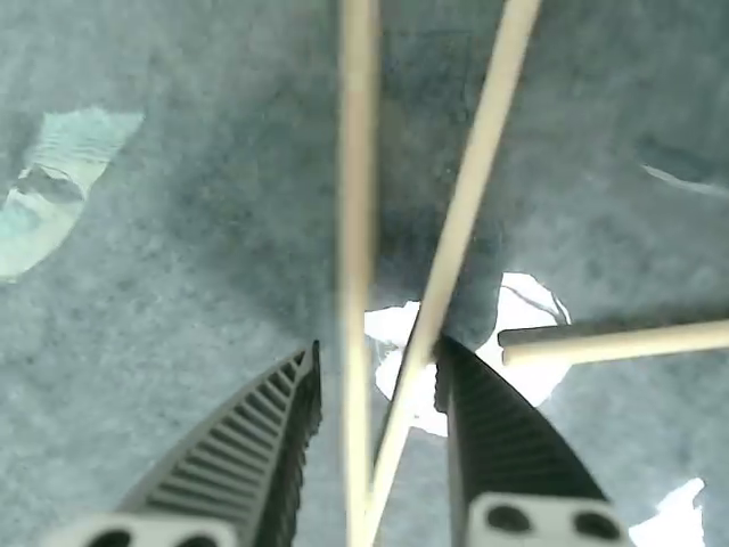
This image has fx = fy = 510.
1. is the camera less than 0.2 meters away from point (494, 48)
yes
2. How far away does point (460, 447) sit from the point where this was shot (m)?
Close to 0.090 meters.
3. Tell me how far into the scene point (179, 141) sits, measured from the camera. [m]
It's about 0.114 meters away.
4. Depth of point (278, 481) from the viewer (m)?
Looks like 0.088 meters.
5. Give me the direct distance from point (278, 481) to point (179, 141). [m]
0.074 meters
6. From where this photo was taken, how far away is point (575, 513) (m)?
I'd say 0.073 meters.
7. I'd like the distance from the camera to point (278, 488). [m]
Its depth is about 0.088 meters.
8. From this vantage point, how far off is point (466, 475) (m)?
About 0.083 meters from the camera.
